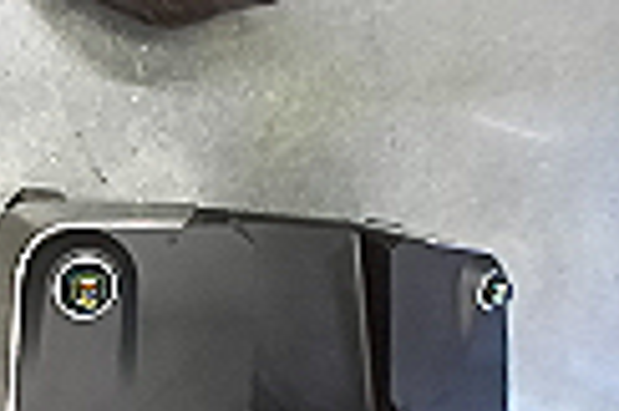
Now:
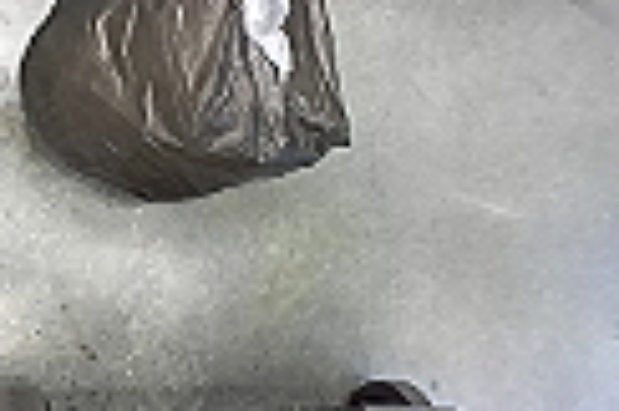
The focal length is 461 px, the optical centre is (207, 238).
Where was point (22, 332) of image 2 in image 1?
[41, 153]
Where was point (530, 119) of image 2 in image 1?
out of view
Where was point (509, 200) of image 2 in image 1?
[511, 68]
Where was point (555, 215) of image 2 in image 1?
[558, 87]
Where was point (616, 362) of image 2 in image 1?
[605, 237]
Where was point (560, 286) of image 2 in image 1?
[556, 159]
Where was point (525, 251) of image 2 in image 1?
[523, 120]
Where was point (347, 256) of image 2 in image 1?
[342, 109]
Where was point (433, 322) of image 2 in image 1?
[425, 181]
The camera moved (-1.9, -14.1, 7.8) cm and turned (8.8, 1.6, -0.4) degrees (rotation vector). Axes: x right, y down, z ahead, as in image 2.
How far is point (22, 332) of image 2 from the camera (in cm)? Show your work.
In image 1: (41, 153)
Lens distortion: small
With the camera's turn undone = (41, 153) rotated by (-8.8, -1.6, 0.4) degrees = (30, 223)
Parallax in y = 223 - 332 = -109 px
Pixels from centre = 223 - 238 = -15 px
Depth = (focal length * move down - pixels from centre * move ahead) / parallax = (461 * (-14.1) - (-15) * 7.8) / (-109) = (-6500.1 - (-117)) / (-109) = -6383.1 / (-109) = 58.6 cm
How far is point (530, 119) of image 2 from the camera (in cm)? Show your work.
In image 1: out of view, so can't triangulate
Depth ≈ 116.3 cm
